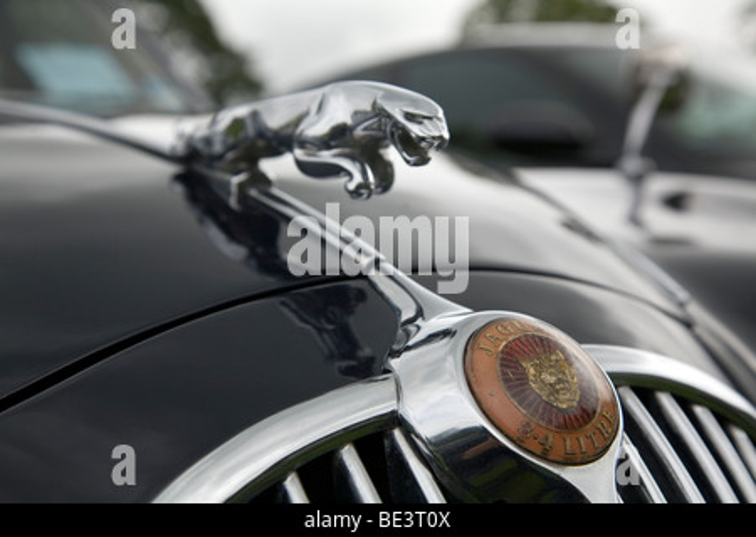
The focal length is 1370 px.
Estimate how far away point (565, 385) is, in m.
0.540
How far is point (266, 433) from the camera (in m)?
0.532
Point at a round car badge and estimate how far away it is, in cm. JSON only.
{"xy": [541, 391], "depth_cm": 53.6}
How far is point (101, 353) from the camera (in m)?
0.555
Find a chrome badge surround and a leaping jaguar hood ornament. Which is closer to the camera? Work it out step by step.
Chrome badge surround: at (474, 430), depth ≈ 52.3 cm
Leaping jaguar hood ornament: at (323, 136), depth ≈ 62.5 cm
Compare the depths: 52.3 < 62.5
Closer to the camera: chrome badge surround
